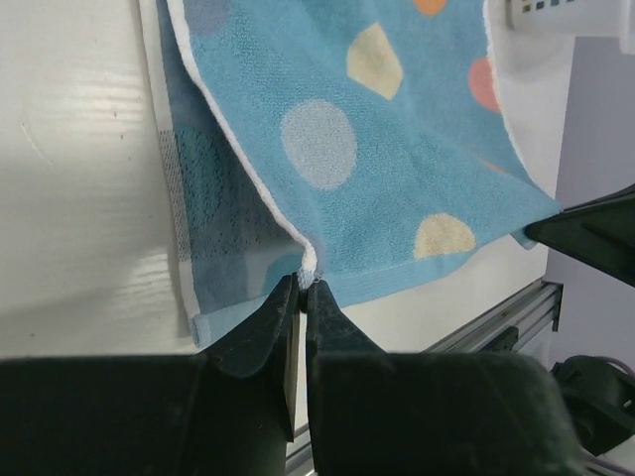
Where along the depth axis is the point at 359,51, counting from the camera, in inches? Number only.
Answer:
8.8
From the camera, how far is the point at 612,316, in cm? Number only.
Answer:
62.2
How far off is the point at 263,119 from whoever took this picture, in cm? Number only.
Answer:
17.6
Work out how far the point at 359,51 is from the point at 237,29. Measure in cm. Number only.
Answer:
8.1
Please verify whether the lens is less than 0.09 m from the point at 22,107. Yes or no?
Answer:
No
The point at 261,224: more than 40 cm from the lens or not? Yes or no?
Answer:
No
